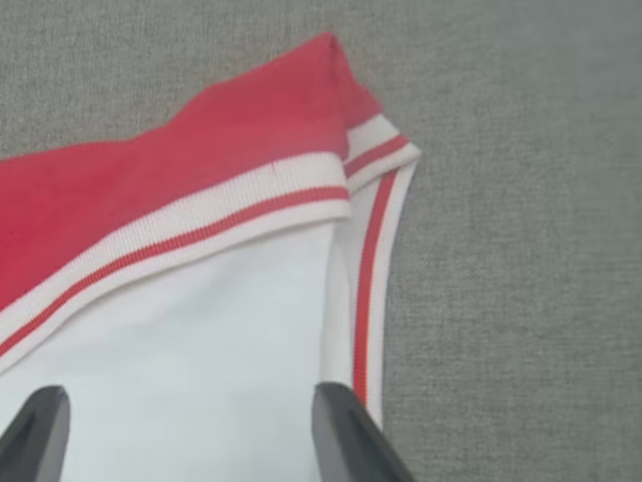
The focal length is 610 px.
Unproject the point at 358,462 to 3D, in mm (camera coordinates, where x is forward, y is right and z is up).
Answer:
(85, 6, -31)

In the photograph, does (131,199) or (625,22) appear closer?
(131,199)

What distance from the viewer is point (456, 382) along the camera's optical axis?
16.5cm

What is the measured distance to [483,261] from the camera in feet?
0.57

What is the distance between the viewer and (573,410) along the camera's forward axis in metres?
0.16

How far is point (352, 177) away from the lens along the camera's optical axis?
0.565 feet

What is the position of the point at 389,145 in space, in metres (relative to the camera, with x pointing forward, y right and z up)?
(0.178, 0.017, 0.025)

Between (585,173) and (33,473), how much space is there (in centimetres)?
15.8

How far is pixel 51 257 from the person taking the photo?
163mm

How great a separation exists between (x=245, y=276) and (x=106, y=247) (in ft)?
0.12

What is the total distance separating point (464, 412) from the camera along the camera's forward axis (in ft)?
0.54

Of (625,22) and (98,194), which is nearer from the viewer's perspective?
(98,194)

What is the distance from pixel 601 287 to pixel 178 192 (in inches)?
4.31

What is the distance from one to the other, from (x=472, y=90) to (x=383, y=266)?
2.20 inches

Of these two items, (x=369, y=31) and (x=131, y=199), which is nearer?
(x=131, y=199)

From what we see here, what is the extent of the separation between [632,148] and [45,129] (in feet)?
0.56

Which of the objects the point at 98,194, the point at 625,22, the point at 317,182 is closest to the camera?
the point at 317,182

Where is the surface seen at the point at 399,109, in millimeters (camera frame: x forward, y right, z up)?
(189, 20, 36)

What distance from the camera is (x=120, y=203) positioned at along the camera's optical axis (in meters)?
0.16

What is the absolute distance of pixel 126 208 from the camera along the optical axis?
16.0 centimetres

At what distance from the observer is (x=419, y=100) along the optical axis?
0.621 ft

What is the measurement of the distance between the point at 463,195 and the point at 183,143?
0.252 feet

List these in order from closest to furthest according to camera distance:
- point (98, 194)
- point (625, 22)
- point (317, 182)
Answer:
point (317, 182) → point (98, 194) → point (625, 22)
